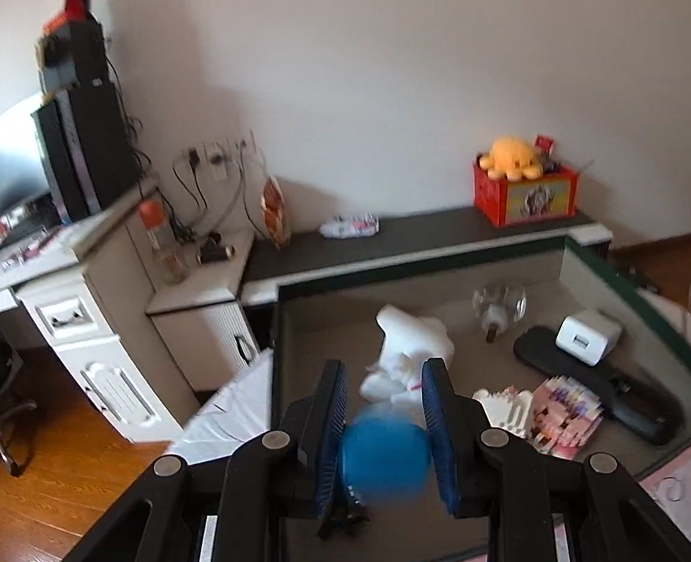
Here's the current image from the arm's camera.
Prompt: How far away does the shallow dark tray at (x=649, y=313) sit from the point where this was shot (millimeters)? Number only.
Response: 200

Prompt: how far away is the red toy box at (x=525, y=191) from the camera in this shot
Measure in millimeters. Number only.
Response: 1016

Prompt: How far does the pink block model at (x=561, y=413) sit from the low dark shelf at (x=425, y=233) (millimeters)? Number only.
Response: 961

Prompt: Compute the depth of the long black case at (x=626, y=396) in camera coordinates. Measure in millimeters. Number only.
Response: 187

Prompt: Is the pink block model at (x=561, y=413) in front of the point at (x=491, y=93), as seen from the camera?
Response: yes

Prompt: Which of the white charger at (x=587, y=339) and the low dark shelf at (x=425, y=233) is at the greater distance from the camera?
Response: low dark shelf

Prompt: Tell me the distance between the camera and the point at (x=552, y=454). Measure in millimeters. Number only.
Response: 171

